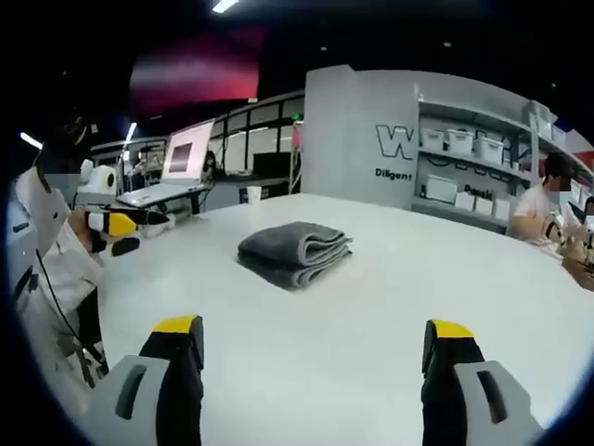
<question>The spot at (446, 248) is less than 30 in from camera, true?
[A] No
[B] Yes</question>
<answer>B</answer>
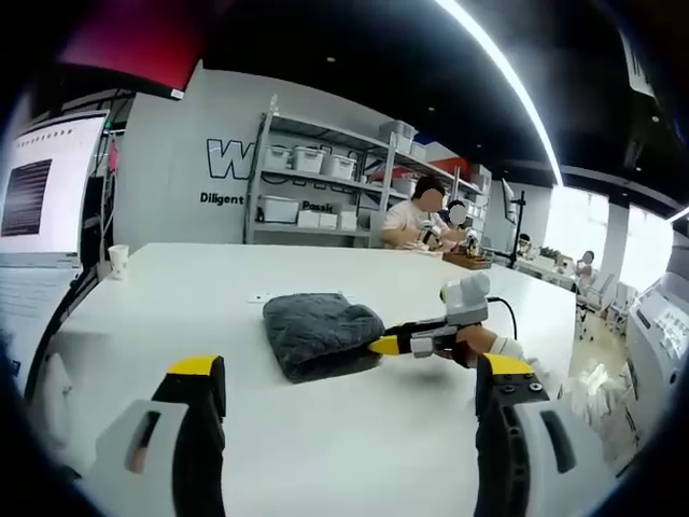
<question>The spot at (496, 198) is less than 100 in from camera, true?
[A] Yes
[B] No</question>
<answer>B</answer>
